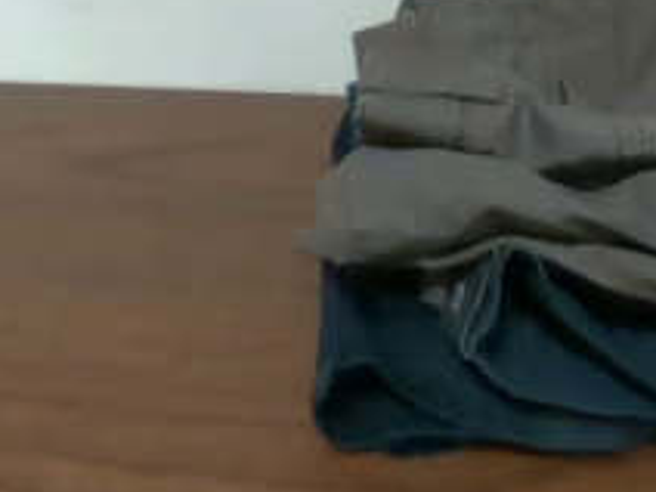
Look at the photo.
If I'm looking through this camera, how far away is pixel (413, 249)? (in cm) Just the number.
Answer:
32.9
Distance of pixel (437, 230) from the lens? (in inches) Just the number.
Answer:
12.7
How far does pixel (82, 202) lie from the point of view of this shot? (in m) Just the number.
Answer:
0.494
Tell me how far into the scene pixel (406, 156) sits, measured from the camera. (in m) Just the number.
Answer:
0.337
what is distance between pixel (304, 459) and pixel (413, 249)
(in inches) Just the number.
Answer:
3.3
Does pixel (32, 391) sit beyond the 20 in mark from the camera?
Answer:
No.
